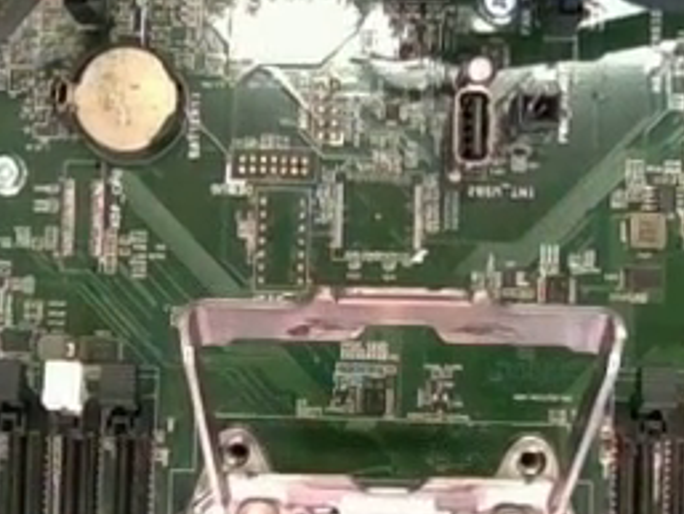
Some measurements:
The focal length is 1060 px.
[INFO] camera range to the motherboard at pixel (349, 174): 8 inches
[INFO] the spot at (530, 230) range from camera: 8 inches
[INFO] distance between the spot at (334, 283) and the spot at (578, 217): 2 inches
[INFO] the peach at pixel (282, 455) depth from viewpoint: not in view
